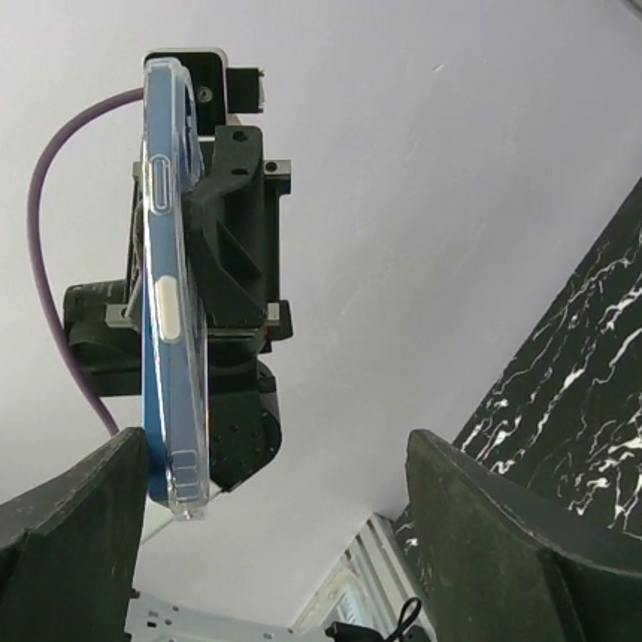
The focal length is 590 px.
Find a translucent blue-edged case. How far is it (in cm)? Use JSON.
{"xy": [172, 327], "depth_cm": 15.9}
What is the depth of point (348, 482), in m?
0.845
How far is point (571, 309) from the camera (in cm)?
70.3
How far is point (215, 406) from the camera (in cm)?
36.3
